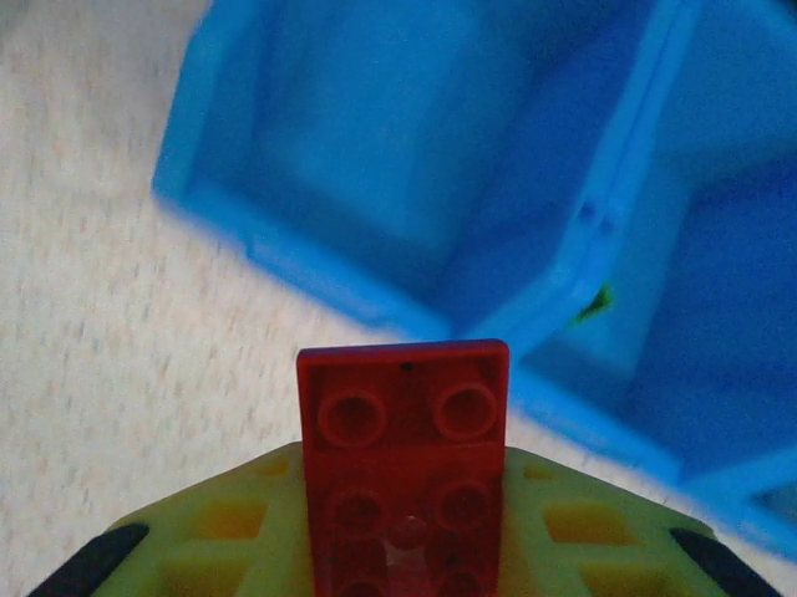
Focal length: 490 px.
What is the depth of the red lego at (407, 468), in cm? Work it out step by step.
Actual span ~ 3.1 cm
Endpoints: (305, 468), (502, 468)
Apparent span = 502 - 305 = 197 px
Depth = focal length * actual span / apparent span = 490 * 3.1 / 197 = 7.7 cm
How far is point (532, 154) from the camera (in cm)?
25.2
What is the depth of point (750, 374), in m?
0.25
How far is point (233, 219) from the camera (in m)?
0.19
